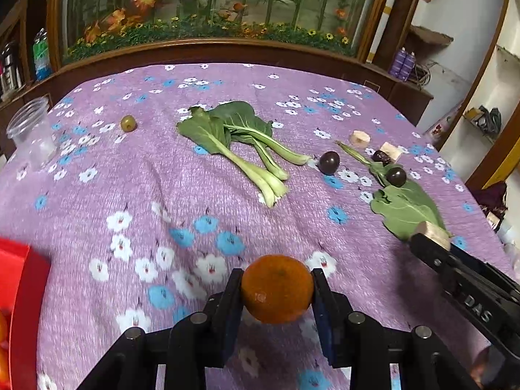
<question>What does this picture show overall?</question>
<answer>A black gripper holds a round orange fruit over a purple flowered cloth scattered with leafy greens and small round fruits.</answer>
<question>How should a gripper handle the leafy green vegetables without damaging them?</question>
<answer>Grip them lightly by the thick pale stalks so the leaves don't tear.</answer>
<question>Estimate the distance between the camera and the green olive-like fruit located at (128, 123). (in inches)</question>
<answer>9</answer>
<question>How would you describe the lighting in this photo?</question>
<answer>Fairly bright and even</answer>
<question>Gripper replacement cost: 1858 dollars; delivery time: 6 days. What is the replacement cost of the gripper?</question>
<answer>The gripper costs 1858 dollars to replace.</answer>
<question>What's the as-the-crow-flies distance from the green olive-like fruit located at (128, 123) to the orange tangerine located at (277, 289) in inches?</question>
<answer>11</answer>
